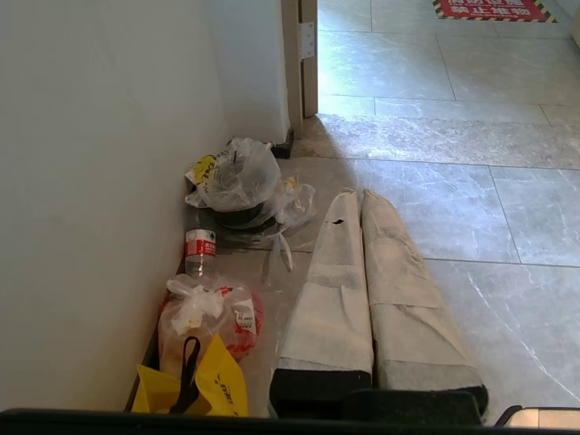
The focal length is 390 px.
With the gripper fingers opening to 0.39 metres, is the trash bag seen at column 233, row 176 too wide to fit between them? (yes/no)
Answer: no
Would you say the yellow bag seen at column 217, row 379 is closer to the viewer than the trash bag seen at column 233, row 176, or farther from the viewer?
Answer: closer
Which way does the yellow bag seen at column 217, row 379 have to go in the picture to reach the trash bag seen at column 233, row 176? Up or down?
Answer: up
